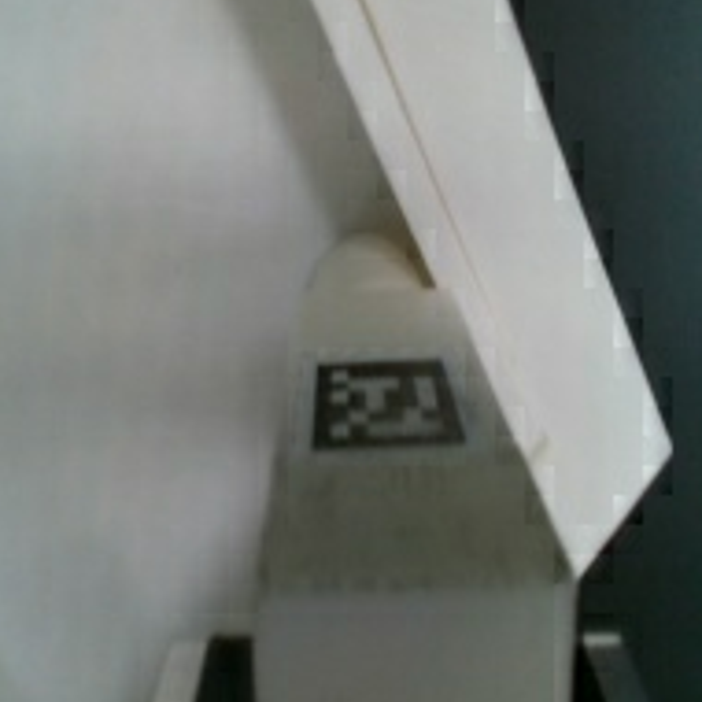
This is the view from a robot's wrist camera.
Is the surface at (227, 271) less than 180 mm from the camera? Yep
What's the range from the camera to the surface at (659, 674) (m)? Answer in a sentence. The camera sees the surface at (659, 674) at a depth of 0.170 m.
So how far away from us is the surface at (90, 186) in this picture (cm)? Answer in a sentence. The distance from the camera to the surface at (90, 186) is 13.5 cm.
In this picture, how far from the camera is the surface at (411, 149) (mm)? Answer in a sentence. The camera sees the surface at (411, 149) at a depth of 110 mm.
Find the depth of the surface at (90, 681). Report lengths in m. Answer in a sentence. The distance from the camera to the surface at (90, 681) is 0.159 m.
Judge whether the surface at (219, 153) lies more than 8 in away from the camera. Nope
